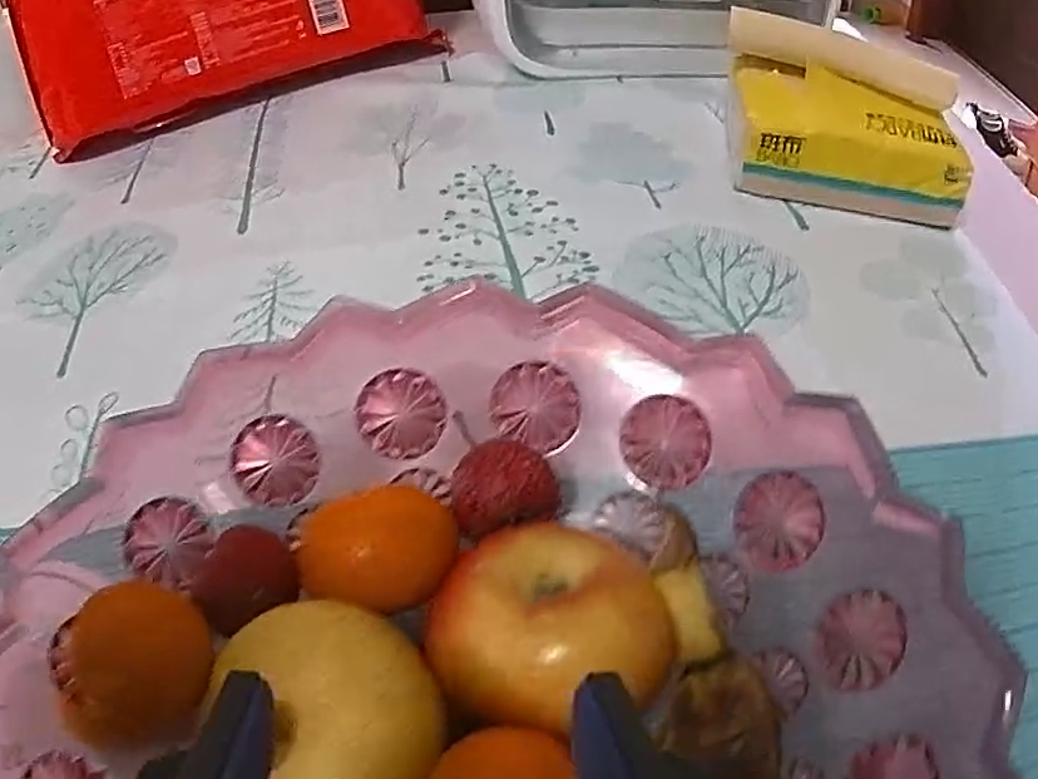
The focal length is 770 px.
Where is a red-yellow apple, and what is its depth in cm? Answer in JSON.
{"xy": [549, 625], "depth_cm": 17.8}
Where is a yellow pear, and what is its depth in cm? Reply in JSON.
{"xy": [336, 731], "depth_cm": 16.5}
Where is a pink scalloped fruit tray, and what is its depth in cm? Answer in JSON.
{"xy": [820, 444], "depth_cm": 19.7}
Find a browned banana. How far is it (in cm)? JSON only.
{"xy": [727, 719], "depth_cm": 16.7}
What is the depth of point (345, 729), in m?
0.165
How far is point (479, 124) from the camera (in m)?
0.434
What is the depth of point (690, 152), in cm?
39.7
